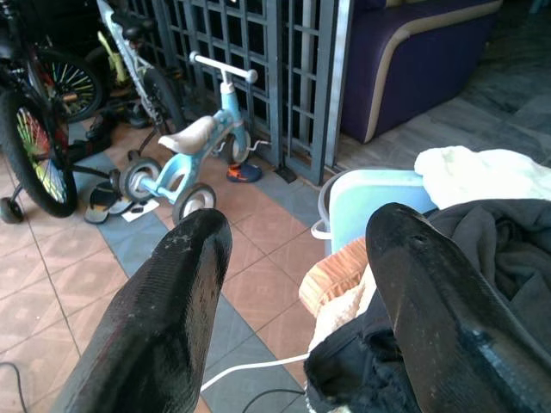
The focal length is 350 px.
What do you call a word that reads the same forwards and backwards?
A palindrome

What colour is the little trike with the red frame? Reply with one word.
Blue

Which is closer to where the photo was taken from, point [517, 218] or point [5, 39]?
point [517, 218]

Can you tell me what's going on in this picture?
Two dark gripper fingers reach over a tiled floor beside a container of laundry, with children's bikes, footwear, a metal gate and a purple sofa beyond.

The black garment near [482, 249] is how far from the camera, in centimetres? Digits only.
21

